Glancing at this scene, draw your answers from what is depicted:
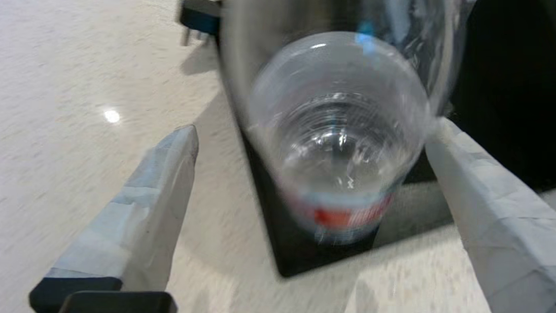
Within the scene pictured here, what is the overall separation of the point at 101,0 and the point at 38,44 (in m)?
0.080

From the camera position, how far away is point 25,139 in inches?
11.49

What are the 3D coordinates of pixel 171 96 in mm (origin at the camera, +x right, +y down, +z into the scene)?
(-94, -53, 286)

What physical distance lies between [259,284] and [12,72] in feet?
1.083

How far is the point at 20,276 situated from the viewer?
0.792 feet

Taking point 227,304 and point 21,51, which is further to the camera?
point 21,51

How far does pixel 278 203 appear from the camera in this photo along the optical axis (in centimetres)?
22.5

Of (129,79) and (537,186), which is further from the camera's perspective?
(129,79)

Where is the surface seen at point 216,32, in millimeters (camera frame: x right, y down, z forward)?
(-52, -104, 273)

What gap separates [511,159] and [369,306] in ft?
0.442

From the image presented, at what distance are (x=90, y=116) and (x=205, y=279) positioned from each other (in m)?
0.182

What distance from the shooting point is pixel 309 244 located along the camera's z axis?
0.213m

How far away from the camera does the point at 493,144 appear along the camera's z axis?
0.219 m

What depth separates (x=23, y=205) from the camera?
10.43 inches

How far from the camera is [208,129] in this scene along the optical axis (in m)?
0.266

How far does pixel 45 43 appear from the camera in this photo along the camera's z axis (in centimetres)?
33.9

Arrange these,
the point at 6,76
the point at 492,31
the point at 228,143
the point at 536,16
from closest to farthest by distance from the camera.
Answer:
the point at 536,16
the point at 492,31
the point at 228,143
the point at 6,76
